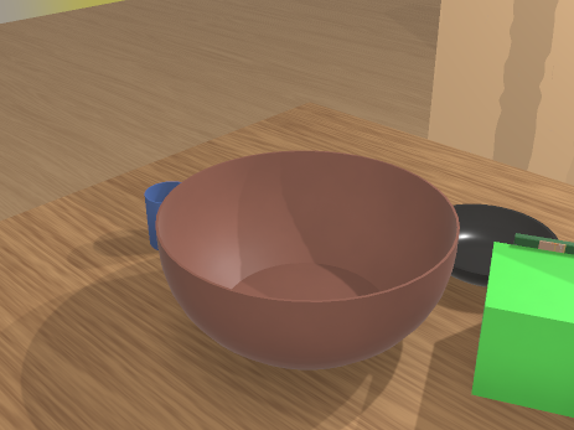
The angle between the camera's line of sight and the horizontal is 30°.
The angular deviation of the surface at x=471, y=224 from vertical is 45°.
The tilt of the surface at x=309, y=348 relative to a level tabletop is 73°.
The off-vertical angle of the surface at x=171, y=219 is 5°.
